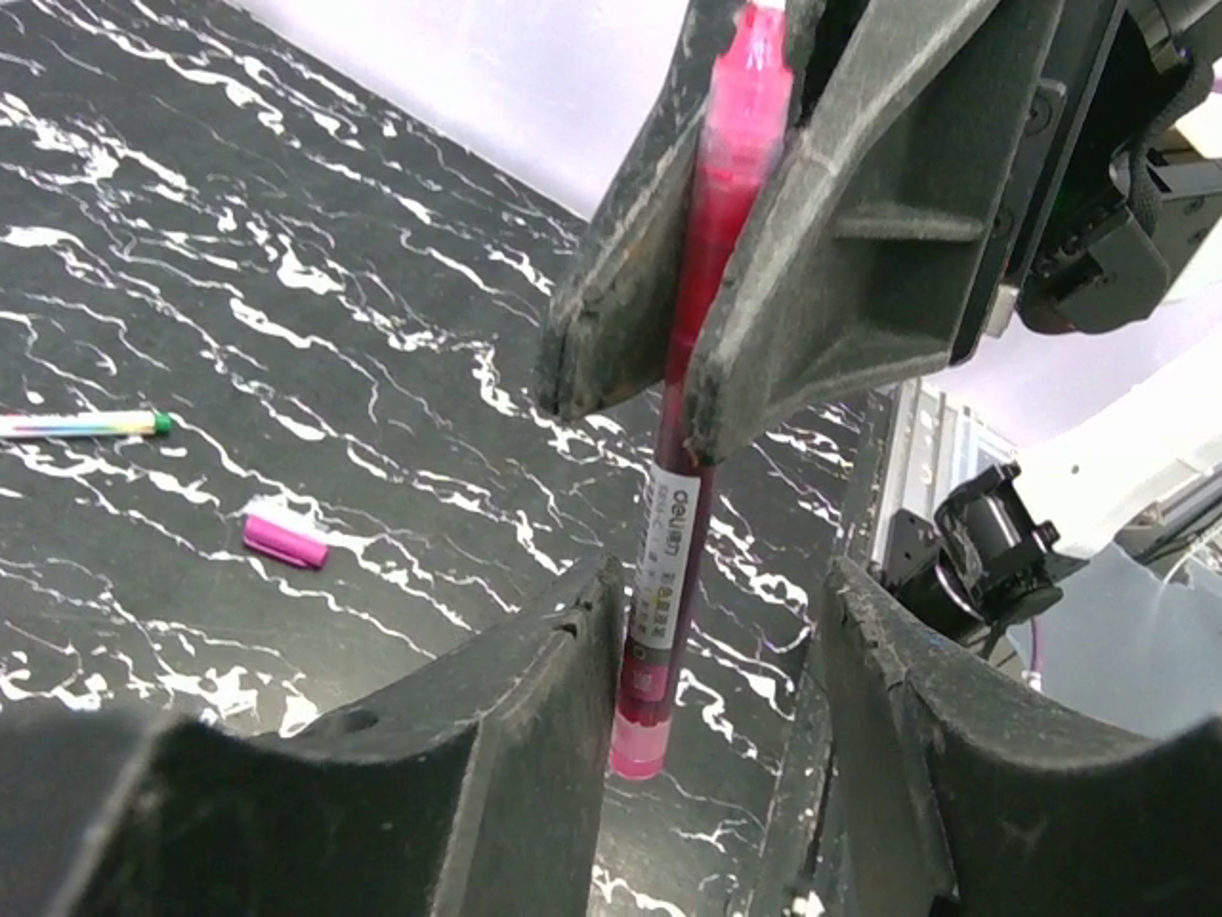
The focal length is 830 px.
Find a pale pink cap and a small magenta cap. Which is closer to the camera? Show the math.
Pale pink cap: at (636, 740), depth ≈ 13.3 cm
Small magenta cap: at (293, 545), depth ≈ 42.0 cm
Depths: 13.3 < 42.0
Closer to the camera: pale pink cap
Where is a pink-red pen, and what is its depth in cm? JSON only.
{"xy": [743, 123], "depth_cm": 9.4}
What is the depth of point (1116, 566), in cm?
78.5
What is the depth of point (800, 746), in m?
0.500
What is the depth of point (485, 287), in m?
0.620
